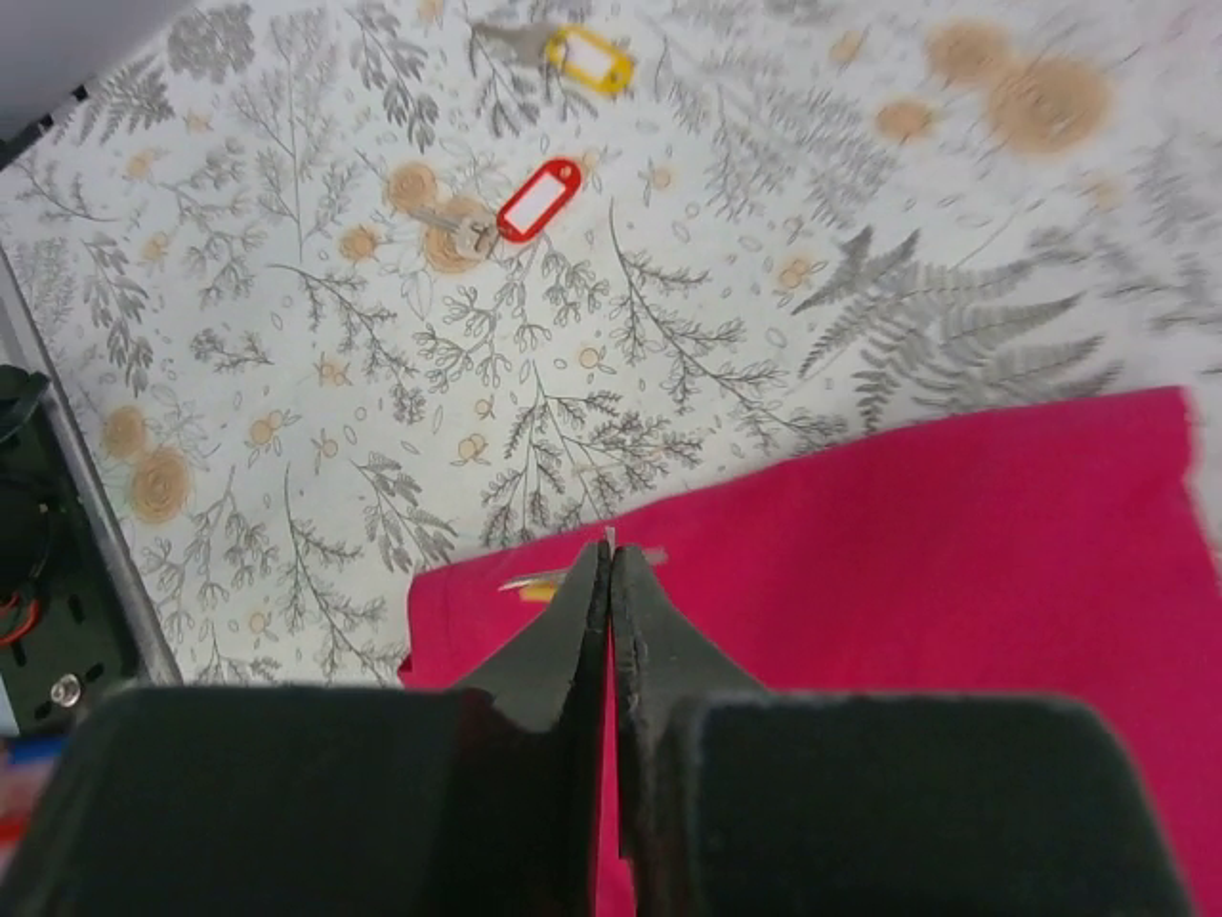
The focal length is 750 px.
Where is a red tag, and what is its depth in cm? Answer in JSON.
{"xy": [548, 190], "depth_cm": 35.4}
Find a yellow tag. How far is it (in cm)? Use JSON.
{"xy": [583, 56], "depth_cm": 36.4}
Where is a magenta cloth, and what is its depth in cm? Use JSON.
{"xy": [1016, 549], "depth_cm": 26.0}
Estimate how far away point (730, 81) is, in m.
0.342
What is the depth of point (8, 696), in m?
0.373
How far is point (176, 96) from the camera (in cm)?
43.1
